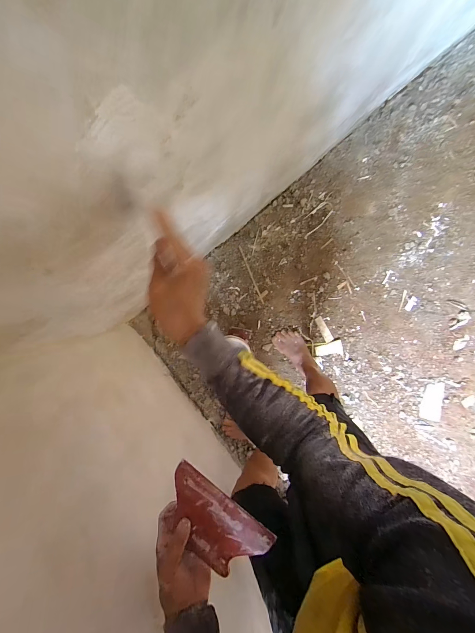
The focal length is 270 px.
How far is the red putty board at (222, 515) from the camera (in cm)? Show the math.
Endpoints: (174, 472), (268, 551)
True size ≈ 19.0 cm
Apparent size = sqrt((268 - 174)^2 + (551 - 472)^2) = 123 px
Distance from the camera = focal length * true size / apparent size = 270 * 19.0 / 123 = 41.7 cm
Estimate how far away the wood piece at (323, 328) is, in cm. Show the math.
Endpoints: (317, 316), (330, 342)
True size ≈ 12.8 cm
Apparent size = sqrt((330 - 317)^2 + (342 - 316)^2) = 29 px
Distance from the camera = focal length * true size / apparent size = 270 * 12.8 / 29 = 119.2 cm
